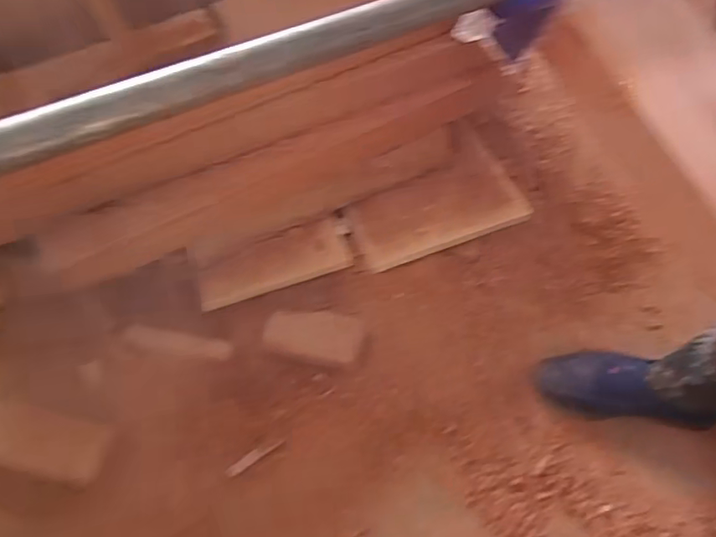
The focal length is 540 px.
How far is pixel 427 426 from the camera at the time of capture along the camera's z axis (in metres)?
0.799

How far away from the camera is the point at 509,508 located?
28.76 inches

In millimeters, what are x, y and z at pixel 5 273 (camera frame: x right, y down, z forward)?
(-597, 8, 922)

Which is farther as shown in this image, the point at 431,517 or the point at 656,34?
the point at 431,517

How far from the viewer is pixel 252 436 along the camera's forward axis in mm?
792

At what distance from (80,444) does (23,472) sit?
80 mm

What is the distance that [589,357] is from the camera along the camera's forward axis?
0.818m

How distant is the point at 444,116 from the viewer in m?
0.915

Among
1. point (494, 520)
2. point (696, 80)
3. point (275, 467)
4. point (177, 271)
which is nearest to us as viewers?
point (696, 80)

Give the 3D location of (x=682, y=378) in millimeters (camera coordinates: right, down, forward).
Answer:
(413, 139, 693)

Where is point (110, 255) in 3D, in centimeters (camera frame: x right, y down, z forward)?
(-35.6, -1.8, 78.5)

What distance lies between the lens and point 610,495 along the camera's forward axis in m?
0.737

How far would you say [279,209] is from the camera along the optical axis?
88.2cm

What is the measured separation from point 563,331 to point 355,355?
1.099ft

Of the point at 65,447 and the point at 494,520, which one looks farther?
the point at 65,447

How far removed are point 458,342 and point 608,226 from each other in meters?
0.367

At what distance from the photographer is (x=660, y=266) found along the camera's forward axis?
92.9 cm

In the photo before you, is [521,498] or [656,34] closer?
[656,34]

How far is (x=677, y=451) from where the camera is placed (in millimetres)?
772

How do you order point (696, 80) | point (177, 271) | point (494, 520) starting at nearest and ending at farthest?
point (696, 80) → point (494, 520) → point (177, 271)

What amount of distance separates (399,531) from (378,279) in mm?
382

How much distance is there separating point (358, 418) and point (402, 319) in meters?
0.173

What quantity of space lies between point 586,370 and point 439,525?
30.2 cm
